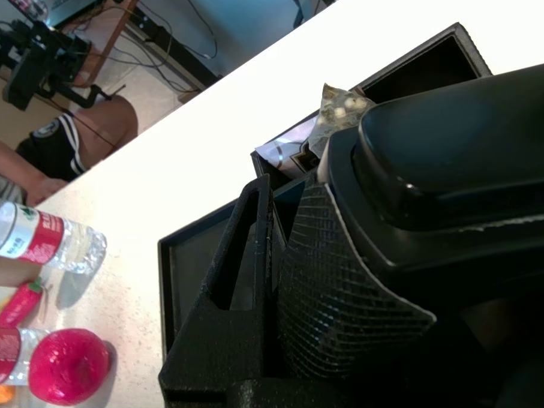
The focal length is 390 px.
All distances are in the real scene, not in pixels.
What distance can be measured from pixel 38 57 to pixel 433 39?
987 millimetres

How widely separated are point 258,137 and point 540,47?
0.870 ft

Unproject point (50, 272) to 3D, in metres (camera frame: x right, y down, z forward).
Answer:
(-0.338, 0.105, 0.588)

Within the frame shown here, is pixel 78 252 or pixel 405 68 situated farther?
pixel 78 252

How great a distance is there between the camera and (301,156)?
0.29m

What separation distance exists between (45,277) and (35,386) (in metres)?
0.22

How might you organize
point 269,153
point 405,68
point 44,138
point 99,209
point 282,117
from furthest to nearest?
point 44,138 → point 99,209 → point 282,117 → point 269,153 → point 405,68

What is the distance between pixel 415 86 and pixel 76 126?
1.23 m

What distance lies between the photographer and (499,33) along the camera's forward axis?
310 millimetres

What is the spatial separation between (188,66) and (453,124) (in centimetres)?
150.2

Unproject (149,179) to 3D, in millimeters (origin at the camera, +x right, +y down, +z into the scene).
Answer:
(-168, -33, 531)

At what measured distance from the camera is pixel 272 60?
1.516ft

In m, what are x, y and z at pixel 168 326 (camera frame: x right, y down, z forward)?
(-0.107, 0.127, 0.400)

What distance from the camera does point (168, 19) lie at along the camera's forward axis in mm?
1570

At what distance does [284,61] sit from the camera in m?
0.45

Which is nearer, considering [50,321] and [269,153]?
[269,153]

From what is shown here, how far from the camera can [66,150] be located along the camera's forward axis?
4.053 feet

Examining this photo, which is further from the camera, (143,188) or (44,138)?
(44,138)

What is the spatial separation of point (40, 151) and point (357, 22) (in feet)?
3.77

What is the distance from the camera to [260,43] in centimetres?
184.8

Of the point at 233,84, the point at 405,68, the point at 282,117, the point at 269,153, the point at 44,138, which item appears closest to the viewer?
the point at 405,68

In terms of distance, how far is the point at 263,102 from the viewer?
1.463 feet

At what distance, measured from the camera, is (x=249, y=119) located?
45.2 cm
